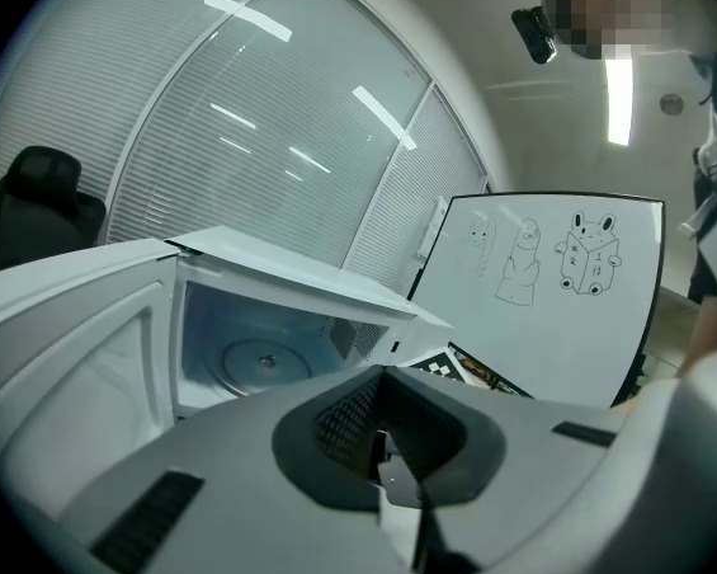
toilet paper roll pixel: No toilet paper roll in this image
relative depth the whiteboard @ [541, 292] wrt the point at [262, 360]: 0.221 m
